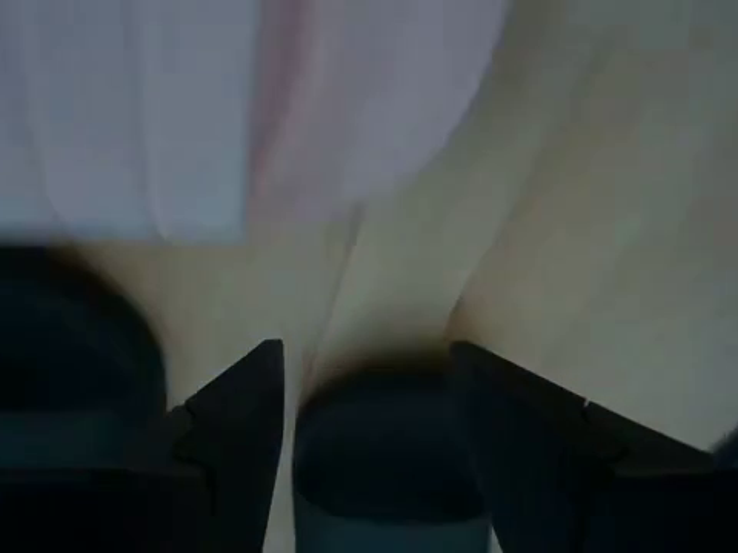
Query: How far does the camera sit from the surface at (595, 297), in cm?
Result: The camera is 21.0 centimeters from the surface at (595, 297).
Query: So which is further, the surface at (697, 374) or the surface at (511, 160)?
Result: The surface at (697, 374), it's more distant.
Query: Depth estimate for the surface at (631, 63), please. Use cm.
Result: Roughly 15.2 centimeters from the viewpoint.
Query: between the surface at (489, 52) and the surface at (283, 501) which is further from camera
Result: Farther: the surface at (283, 501)
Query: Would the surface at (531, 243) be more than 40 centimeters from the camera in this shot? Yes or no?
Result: no
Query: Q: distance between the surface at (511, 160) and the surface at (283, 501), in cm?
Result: My estimate is 25.6 centimeters.
